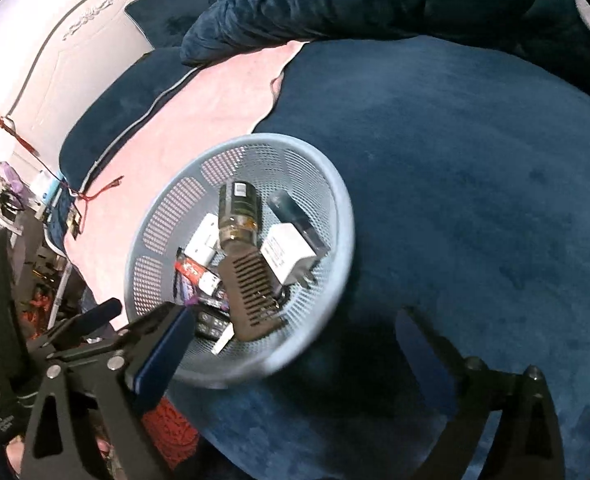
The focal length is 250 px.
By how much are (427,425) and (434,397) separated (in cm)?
14.4

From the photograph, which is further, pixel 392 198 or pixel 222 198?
pixel 222 198

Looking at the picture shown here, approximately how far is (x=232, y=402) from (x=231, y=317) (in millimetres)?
92

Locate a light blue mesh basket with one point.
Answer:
(342, 211)

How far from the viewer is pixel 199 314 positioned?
0.825 feet

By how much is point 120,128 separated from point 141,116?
0.073 metres

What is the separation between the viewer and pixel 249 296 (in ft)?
0.778

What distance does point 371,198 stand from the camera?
257 millimetres

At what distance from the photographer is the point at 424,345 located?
0.080 m

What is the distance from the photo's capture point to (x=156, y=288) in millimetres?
267

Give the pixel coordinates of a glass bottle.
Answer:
(240, 215)

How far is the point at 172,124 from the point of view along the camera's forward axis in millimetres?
509

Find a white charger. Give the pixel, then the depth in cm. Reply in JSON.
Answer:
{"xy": [287, 252], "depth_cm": 22.6}

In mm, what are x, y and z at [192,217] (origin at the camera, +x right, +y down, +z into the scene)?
(-135, -30, 315)

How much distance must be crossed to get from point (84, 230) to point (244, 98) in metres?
0.498

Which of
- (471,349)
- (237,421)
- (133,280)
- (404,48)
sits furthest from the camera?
(404,48)

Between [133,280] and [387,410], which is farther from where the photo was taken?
[133,280]

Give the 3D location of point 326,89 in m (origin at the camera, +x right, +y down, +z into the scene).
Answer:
(0.055, -0.259, 0.377)

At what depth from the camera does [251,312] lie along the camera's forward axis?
0.230 m

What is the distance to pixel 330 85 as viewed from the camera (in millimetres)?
379

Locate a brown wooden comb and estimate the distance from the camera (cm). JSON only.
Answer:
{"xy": [252, 295], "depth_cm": 23.8}
